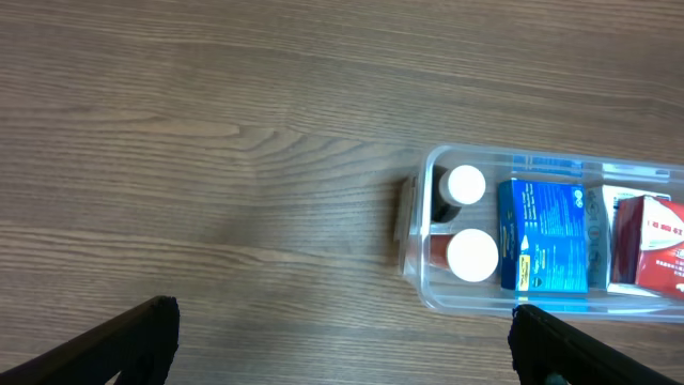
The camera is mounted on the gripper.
If a claw at its widest opening fit the white cap at (471, 249) with no room to spare, could it pick up the blue box at (542, 231)?

no

Centered and lined up on top of the blue box at (542, 231), would the white cap at (471, 249) extend past both ends of it?

no

Does the blue box at (542, 231) fall inside the left half of the frame?

no

